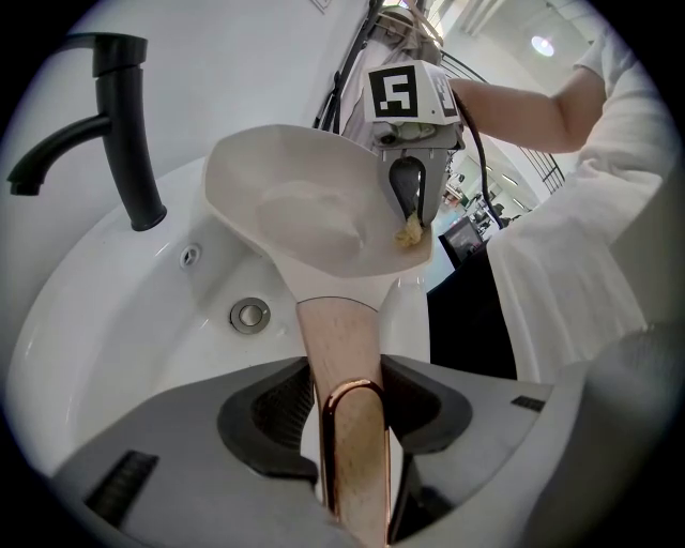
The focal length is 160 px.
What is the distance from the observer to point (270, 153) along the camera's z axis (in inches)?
8.26

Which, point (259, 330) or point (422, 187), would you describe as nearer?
point (422, 187)

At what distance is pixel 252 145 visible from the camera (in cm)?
17.6

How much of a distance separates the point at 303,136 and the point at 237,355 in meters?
0.364

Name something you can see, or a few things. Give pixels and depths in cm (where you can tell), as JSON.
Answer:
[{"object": "black faucet", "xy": [112, 118]}, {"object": "cream pan", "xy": [305, 214]}, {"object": "drain", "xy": [248, 314], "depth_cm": 22.3}, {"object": "white sink", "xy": [96, 310]}]

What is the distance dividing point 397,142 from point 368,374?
0.240m

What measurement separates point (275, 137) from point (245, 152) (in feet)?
0.203

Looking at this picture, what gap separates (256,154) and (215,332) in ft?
0.891

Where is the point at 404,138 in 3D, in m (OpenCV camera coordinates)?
(0.071, -0.163, 0.149)

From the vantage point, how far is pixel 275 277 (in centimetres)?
26.3

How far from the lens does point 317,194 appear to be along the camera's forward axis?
0.274m

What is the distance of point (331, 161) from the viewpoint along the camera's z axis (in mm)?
265

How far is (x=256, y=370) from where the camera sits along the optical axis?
0.207ft

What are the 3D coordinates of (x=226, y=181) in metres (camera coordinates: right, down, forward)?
(-0.147, -0.119, 0.158)

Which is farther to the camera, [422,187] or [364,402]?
[422,187]

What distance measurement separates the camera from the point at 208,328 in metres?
0.189

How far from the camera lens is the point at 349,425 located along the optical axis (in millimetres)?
62
